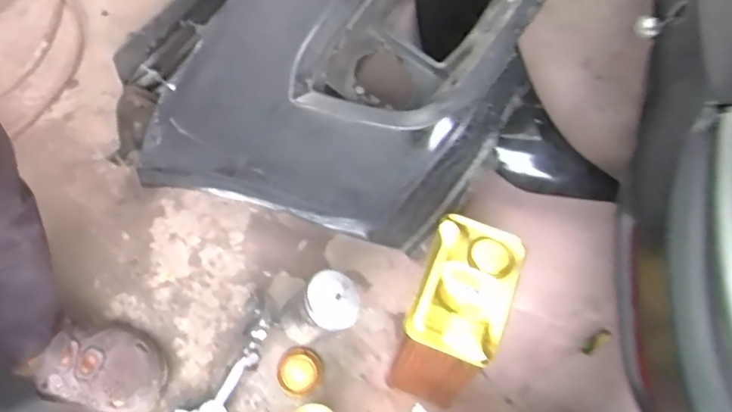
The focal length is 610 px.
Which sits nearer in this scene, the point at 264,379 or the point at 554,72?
the point at 264,379

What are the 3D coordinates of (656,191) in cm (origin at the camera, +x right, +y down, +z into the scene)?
(27.1, -1.4, 56.7)

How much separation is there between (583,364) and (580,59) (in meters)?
0.590

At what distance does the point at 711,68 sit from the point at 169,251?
77.7 cm

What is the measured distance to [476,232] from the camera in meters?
0.730

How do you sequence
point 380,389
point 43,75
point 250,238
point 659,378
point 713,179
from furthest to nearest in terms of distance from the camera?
1. point 43,75
2. point 250,238
3. point 380,389
4. point 659,378
5. point 713,179

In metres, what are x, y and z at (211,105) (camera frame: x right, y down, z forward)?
(-0.212, -0.138, 0.835)

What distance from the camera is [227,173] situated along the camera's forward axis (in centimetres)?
87.8

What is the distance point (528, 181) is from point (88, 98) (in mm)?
804

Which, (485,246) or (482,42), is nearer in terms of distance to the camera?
(485,246)

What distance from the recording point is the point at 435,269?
2.323ft

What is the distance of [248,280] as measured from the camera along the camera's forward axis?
94.1 centimetres

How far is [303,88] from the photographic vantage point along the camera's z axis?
0.801 metres

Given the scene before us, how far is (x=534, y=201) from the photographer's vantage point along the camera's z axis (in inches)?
39.58

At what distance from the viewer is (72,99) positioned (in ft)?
3.672

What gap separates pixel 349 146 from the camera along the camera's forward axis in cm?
80.7

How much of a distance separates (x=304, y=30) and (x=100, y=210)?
0.475 meters

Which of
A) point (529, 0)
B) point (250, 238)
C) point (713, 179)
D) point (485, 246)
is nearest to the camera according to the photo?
point (713, 179)

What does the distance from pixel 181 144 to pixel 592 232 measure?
647 mm

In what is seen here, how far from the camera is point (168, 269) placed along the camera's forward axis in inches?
37.39

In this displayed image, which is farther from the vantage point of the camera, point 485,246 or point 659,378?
point 485,246

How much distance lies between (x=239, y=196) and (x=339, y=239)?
0.175 meters

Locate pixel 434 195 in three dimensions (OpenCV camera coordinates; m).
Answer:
(0.095, -0.014, 0.843)
